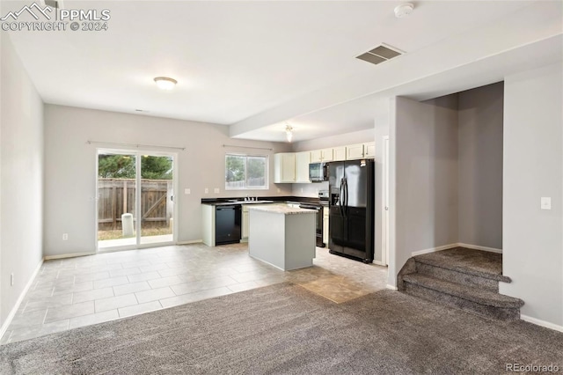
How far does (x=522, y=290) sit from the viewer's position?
2971 millimetres

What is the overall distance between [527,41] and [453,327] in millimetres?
2567

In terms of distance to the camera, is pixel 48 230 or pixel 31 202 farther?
pixel 48 230

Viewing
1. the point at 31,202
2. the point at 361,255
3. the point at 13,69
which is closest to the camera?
the point at 13,69

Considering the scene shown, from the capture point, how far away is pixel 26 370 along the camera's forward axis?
2156mm

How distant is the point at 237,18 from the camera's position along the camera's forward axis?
259cm

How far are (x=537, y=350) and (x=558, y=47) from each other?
2.48 metres

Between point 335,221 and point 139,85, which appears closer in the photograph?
point 139,85

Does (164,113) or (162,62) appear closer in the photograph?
(162,62)

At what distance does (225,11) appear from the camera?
8.16 feet

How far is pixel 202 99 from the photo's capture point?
16.5ft

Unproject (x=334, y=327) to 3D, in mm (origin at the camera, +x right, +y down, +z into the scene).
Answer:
(499, 1316, 2799)

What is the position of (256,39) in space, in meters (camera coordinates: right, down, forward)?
(-0.25, -1.46, 2.95)

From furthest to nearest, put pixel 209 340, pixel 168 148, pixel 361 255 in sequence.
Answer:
pixel 168 148 > pixel 361 255 > pixel 209 340

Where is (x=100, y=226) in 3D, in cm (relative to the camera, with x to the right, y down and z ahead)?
(-357, 77, 590)

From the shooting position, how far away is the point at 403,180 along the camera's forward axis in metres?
3.86

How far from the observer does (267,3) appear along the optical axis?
236cm

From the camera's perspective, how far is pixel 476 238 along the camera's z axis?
4.37m

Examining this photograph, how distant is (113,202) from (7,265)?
3249mm

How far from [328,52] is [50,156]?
5193 mm

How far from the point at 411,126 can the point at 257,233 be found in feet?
10.0

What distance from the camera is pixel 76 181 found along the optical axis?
558cm

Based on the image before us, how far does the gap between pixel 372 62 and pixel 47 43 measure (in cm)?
348
